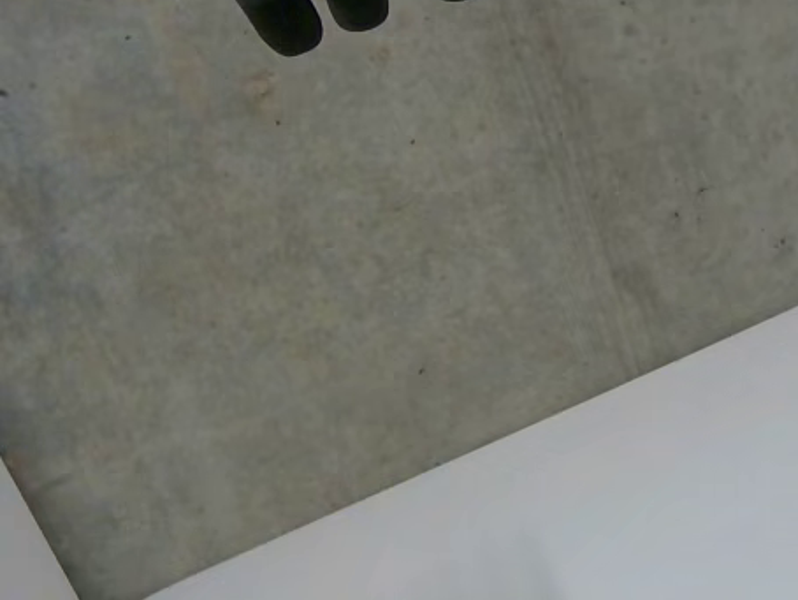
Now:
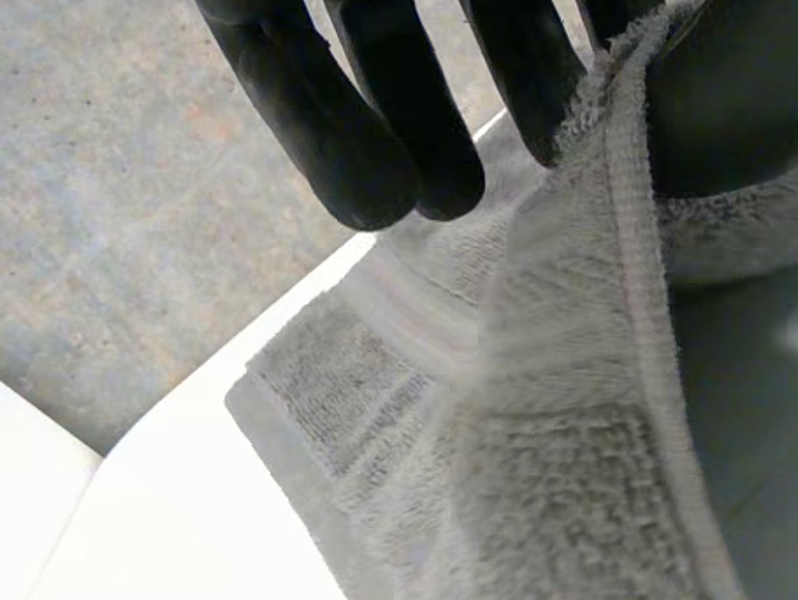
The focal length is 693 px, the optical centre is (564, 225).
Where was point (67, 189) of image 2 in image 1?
[168, 389]
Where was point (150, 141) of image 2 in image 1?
[248, 368]
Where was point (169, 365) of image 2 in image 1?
[185, 557]
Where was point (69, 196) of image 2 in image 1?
[166, 395]
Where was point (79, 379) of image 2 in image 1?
[108, 549]
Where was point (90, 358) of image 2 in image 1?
[124, 533]
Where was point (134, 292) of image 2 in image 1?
[183, 488]
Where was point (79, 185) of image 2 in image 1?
[178, 388]
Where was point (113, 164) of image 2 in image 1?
[211, 378]
